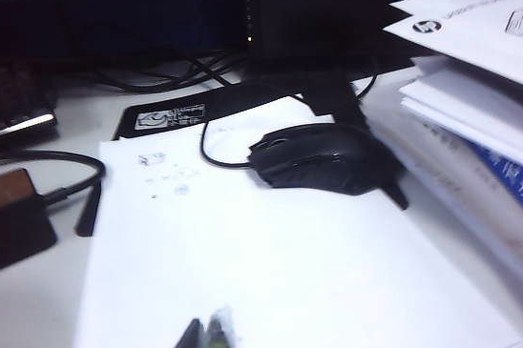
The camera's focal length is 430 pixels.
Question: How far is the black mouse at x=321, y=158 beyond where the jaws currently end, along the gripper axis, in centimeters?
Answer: Around 23.0cm

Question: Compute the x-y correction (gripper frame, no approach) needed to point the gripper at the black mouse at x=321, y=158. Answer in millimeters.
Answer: 64mm to the right; 101mm down

